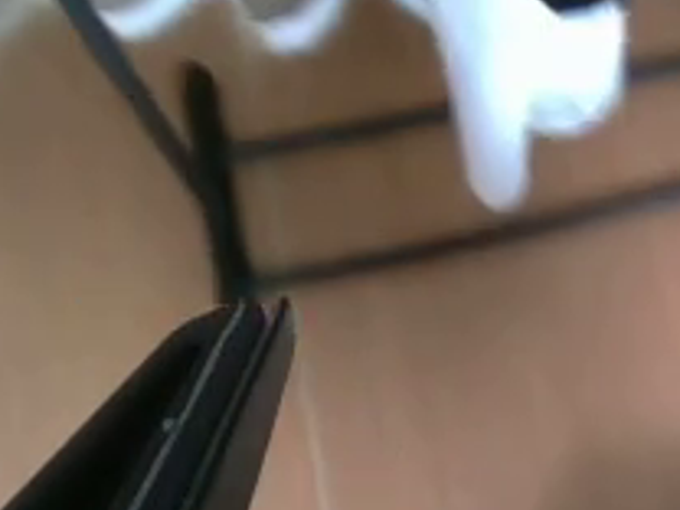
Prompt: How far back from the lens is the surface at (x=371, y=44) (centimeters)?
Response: about 130.2 cm

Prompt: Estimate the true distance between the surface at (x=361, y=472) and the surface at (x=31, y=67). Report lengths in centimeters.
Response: about 60.7 cm

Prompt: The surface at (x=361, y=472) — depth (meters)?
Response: about 1.117 m

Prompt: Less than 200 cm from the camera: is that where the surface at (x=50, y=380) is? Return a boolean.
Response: true

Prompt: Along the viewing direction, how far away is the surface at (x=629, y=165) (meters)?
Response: about 1.196 m

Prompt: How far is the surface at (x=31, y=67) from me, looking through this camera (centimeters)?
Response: about 135.2 cm

